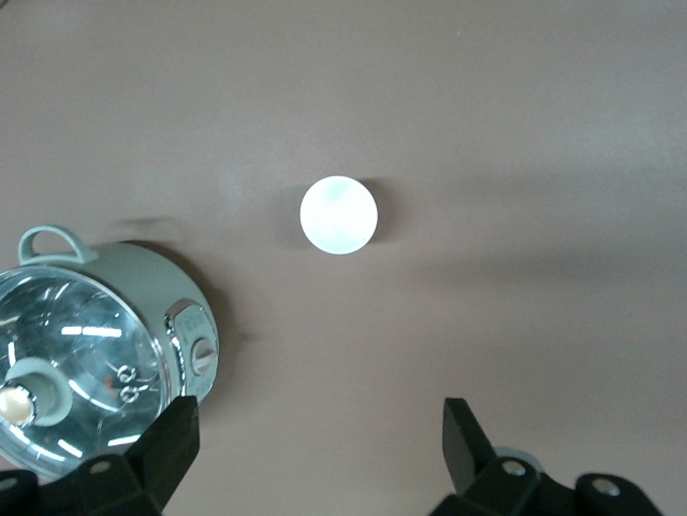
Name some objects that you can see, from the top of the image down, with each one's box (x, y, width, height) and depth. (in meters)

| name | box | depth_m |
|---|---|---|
| white round lid | [301, 176, 77, 79] | 0.421 |
| green electric cooking pot | [0, 226, 218, 253] | 0.491 |

